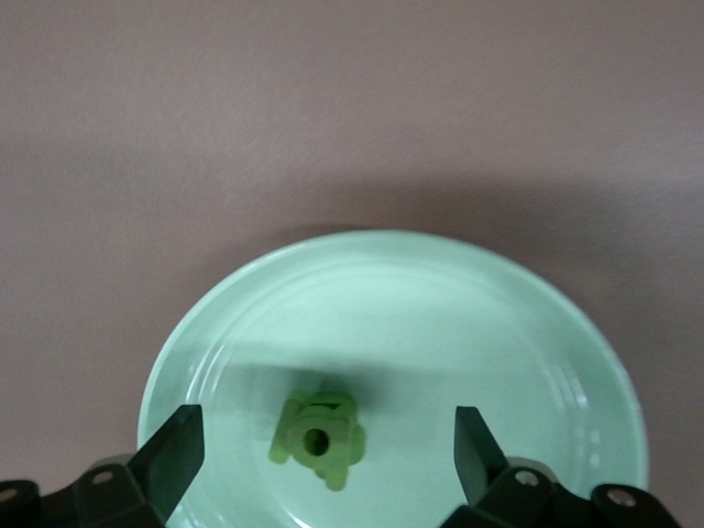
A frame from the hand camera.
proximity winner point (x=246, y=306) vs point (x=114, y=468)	point (x=114, y=468)
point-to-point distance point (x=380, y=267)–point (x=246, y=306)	5.7 cm
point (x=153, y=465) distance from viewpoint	11.5 cm
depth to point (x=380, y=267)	17.1 cm
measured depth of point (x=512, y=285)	15.7 cm
